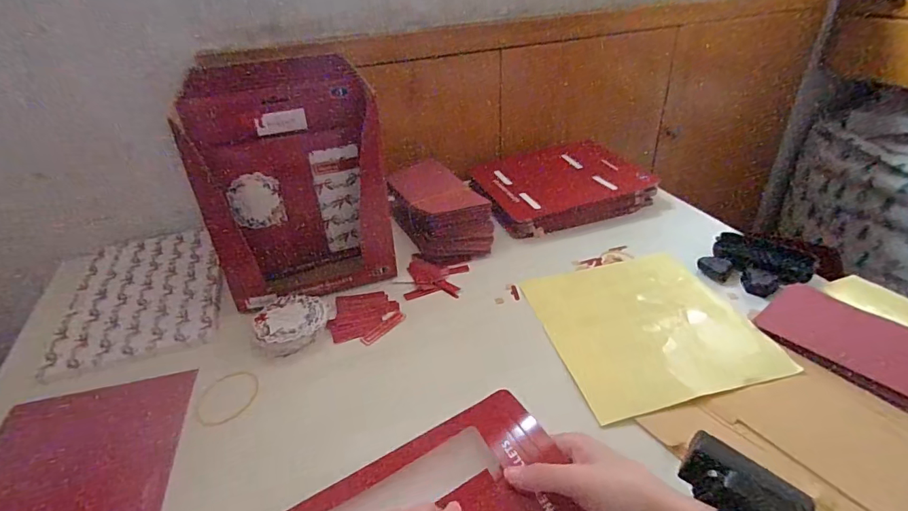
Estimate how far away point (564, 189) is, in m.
0.75
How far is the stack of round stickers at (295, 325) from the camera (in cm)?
52.0
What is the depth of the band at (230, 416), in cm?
45.3
